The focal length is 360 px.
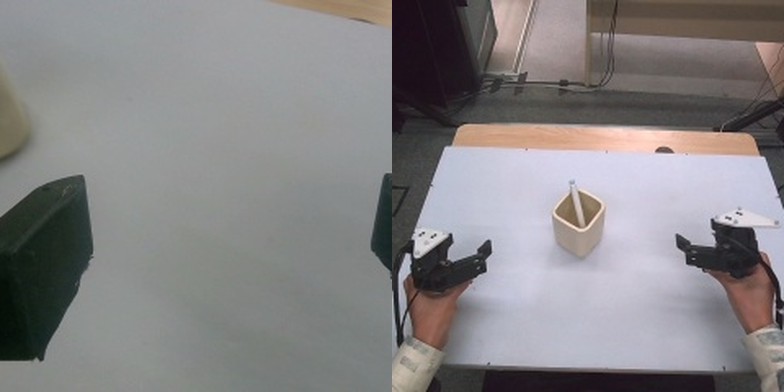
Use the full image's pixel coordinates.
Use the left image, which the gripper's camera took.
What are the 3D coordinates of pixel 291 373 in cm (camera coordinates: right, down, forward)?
(4.3, 8.0, 15.8)

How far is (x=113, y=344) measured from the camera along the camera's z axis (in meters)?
0.169

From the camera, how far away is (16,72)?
28.7cm

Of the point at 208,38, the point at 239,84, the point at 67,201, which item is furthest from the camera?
the point at 208,38

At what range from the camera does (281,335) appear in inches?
6.58

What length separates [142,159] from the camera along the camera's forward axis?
231mm

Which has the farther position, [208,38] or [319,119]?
[208,38]

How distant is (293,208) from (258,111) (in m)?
0.080

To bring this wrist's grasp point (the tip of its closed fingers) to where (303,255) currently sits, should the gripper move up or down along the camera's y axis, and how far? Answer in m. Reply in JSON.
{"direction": "down", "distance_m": 0.026}

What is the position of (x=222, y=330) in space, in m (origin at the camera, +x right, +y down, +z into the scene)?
(0.013, 0.065, 0.170)

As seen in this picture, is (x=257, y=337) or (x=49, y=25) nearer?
(x=257, y=337)

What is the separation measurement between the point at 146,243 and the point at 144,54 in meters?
0.168

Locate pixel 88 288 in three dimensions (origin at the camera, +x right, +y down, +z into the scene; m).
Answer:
(-0.055, 0.048, 0.185)

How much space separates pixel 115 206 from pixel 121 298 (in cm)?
5.6

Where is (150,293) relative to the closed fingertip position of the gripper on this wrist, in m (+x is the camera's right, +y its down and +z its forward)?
(-0.035, 0.043, 0.070)

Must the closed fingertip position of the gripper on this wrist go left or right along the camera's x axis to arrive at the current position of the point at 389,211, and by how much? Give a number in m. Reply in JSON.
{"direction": "right", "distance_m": 0.036}

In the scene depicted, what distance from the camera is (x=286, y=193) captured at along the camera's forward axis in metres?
0.211

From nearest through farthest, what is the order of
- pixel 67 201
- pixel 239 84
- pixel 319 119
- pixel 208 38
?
pixel 67 201 → pixel 319 119 → pixel 239 84 → pixel 208 38

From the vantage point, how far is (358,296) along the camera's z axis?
175mm

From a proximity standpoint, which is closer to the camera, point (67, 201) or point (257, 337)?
point (67, 201)

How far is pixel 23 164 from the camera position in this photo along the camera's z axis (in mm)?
234

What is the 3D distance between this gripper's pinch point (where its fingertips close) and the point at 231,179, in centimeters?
10.9

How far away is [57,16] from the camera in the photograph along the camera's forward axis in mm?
329

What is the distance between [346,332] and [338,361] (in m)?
0.014

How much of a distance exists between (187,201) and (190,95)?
91mm

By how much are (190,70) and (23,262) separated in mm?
237

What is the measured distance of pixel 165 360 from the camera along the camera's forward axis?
0.539 ft
